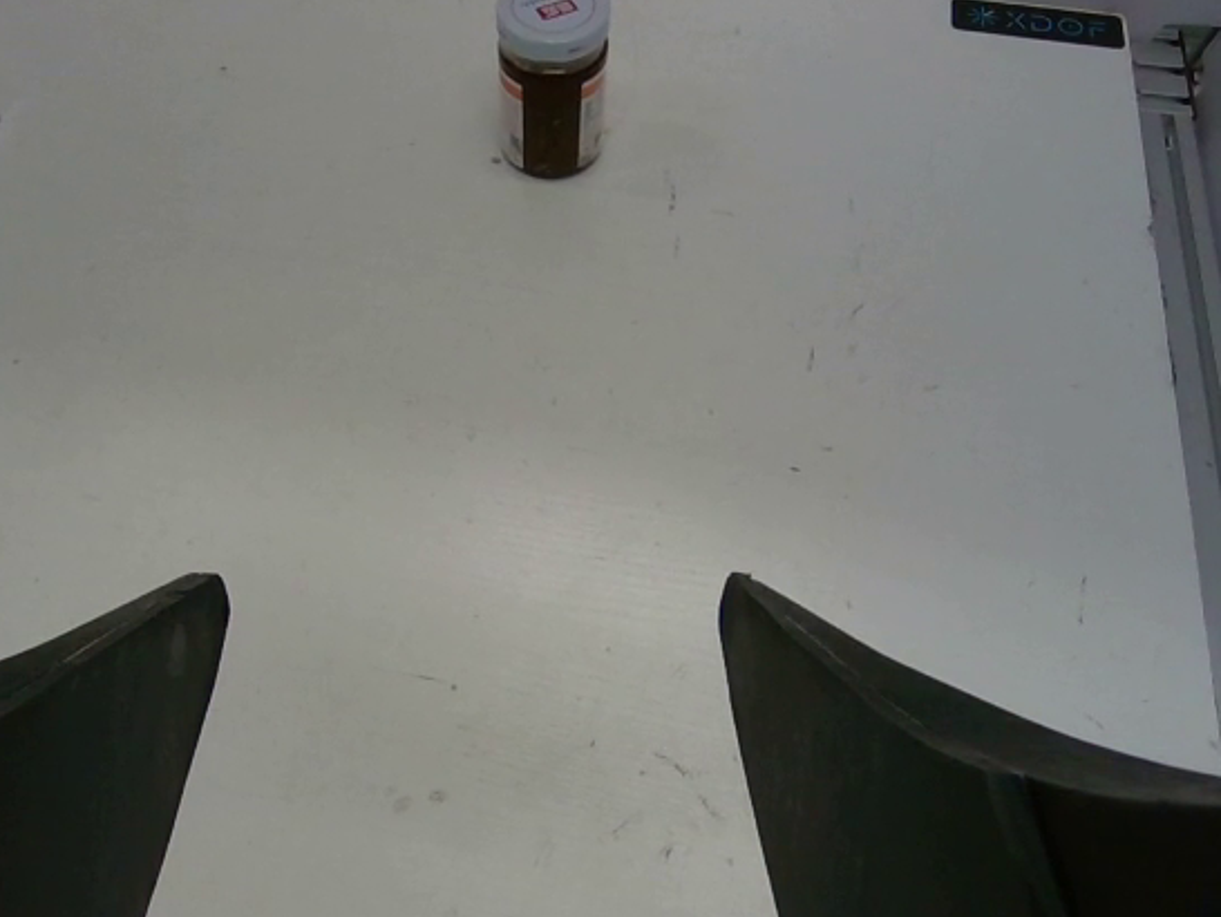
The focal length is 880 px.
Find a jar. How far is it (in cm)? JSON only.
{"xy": [553, 16], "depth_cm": 45.7}
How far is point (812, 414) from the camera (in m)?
0.454
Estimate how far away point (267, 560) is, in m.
0.430
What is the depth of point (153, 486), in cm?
45.0
